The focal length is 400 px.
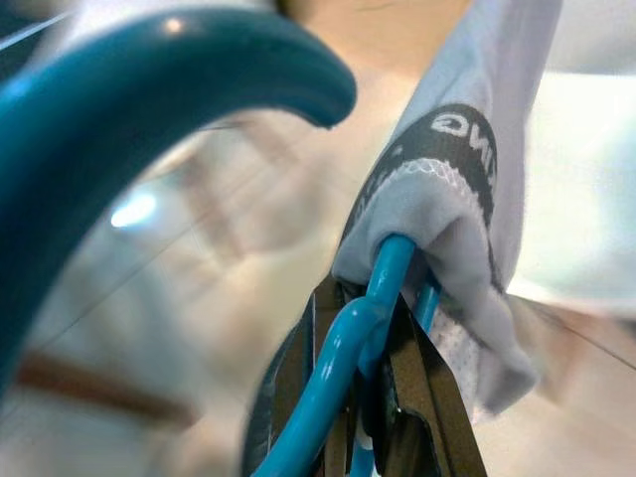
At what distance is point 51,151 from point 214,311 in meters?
0.83

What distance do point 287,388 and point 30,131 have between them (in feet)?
0.27

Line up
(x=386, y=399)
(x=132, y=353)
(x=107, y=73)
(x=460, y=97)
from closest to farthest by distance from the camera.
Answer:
(x=386, y=399), (x=107, y=73), (x=460, y=97), (x=132, y=353)

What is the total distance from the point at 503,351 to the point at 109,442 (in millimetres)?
914

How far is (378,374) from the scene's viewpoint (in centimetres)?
7.0

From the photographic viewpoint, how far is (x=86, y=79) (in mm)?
94

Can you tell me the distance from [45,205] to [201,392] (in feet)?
2.66

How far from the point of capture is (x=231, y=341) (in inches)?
33.45

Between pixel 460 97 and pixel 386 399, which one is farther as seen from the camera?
pixel 460 97

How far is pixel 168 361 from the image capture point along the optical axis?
0.85m

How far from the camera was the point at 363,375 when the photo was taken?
0.07m

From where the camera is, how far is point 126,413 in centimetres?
72.2

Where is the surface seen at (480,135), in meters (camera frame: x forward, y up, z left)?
(0.118, 0.028, -0.048)

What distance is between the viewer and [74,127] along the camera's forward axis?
0.10m

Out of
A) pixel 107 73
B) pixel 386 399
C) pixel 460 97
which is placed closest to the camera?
pixel 386 399

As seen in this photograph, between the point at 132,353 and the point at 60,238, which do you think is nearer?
the point at 60,238

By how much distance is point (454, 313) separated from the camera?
0.11 m

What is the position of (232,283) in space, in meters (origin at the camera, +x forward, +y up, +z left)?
(0.911, -0.117, 0.195)

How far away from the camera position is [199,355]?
0.85 meters

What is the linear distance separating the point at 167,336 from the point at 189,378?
10.5 cm

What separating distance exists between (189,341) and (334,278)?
85.0 centimetres

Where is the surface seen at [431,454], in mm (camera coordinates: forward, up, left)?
(62, -35, -18)

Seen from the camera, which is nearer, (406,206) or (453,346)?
(406,206)
